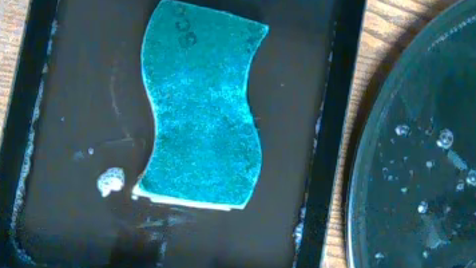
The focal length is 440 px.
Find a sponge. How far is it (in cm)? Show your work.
Pixel: (202, 40)
Edge pixels: (196, 206), (207, 8)
Size in the image = √((207 − 196)² + (206 − 8)²) = 198 px
Physical size ≈ 12.7 cm
Depth = focal length × physical size / size in the image = 440 × 12.7 / 198 = 28.2 cm
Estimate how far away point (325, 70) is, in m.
0.302
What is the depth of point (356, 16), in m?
0.289
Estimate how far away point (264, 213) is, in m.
0.292
